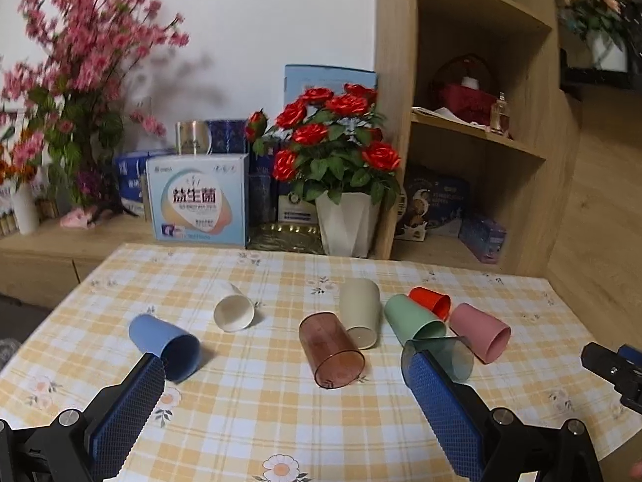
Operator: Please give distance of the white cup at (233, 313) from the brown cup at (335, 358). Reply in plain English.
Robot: Measured in 3D, the distance from the white cup at (233, 313) to the brown cup at (335, 358) is 0.198 m.
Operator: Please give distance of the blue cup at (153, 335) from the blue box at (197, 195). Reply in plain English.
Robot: Measured in 3D, the distance from the blue cup at (153, 335) to the blue box at (197, 195) is 0.488 m.
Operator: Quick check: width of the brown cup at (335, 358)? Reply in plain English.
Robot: Measured across, the brown cup at (335, 358) comes to 0.063 m.
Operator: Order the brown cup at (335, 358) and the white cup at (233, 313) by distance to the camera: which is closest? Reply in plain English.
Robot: Out of the brown cup at (335, 358) and the white cup at (233, 313), closest to the camera is the brown cup.
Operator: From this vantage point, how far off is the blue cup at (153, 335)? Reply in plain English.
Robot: Looking through the camera, the blue cup at (153, 335) is about 0.366 m away.
